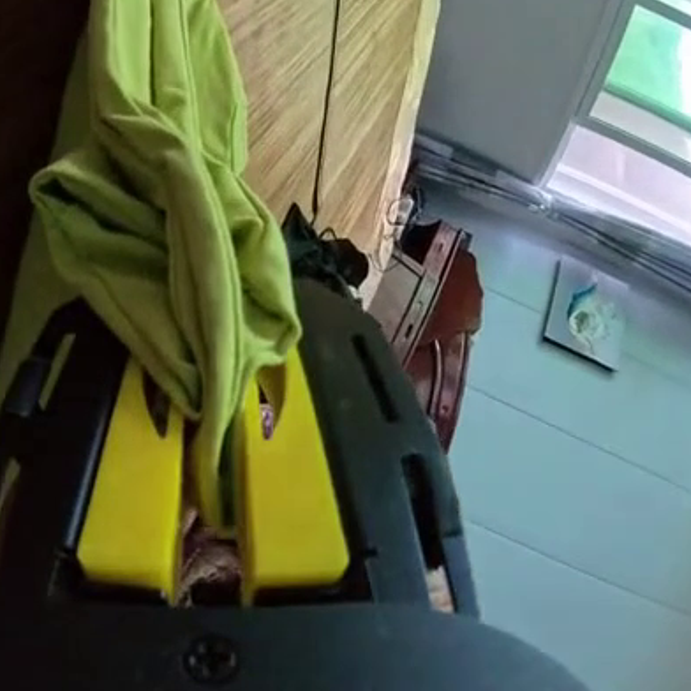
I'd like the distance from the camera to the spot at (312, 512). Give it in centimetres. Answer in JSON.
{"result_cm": 7.4}
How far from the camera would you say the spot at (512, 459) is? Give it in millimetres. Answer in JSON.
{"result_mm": 2421}
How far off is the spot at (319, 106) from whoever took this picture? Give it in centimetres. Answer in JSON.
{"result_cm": 71.3}
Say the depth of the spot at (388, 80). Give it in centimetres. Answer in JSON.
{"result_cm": 109.2}
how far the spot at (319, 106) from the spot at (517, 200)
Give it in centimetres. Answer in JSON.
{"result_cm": 237.0}
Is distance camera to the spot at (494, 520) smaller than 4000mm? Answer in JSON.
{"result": true}
